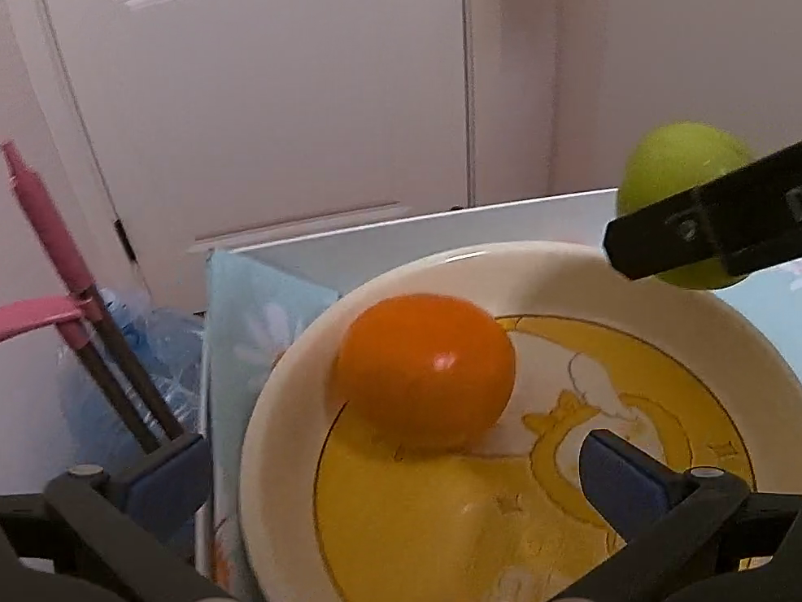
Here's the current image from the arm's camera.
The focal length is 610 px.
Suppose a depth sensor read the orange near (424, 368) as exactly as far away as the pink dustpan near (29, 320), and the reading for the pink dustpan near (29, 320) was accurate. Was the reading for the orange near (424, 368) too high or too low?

too high

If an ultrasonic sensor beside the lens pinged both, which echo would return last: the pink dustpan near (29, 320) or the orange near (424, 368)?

the pink dustpan

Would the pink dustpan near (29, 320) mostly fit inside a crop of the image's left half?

yes

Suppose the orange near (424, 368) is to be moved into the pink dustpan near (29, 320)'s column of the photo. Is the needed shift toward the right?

no

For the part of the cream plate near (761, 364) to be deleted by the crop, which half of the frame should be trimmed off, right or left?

right

